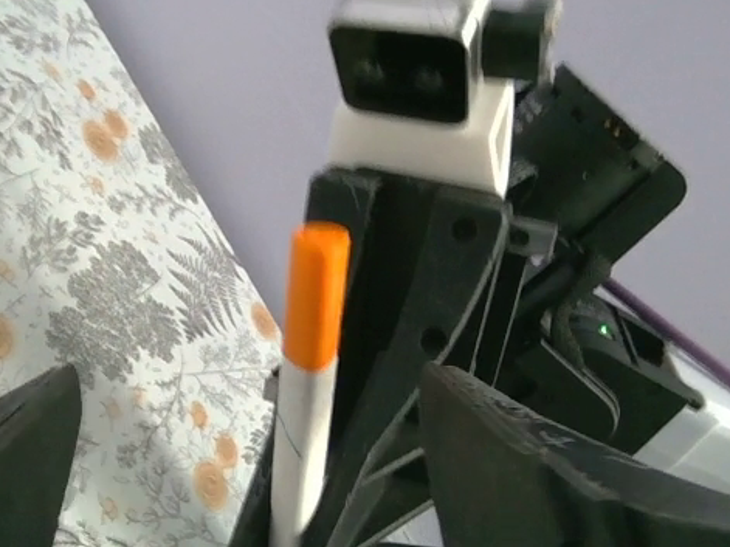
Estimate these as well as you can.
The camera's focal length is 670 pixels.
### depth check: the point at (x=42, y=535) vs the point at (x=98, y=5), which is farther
The point at (x=98, y=5)

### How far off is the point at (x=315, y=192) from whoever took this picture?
20.8 cm

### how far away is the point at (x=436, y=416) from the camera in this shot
13.5 cm

